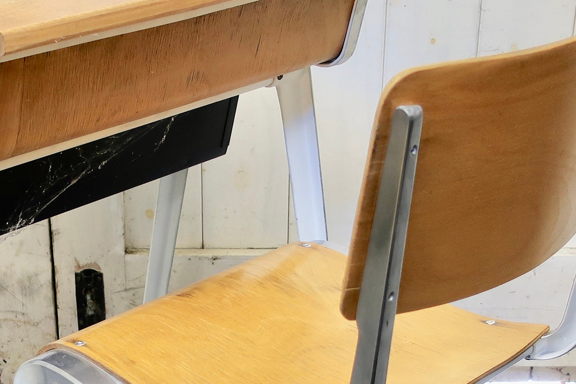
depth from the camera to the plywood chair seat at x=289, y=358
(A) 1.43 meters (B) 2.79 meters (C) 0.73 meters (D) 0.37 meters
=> A
